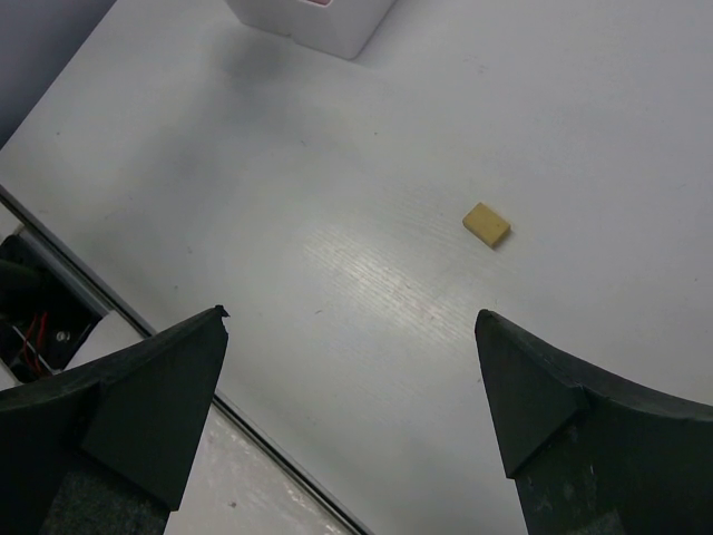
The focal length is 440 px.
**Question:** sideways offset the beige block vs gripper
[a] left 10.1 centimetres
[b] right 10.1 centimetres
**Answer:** [b] right 10.1 centimetres

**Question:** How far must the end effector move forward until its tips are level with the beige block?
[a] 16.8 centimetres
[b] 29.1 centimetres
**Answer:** [a] 16.8 centimetres

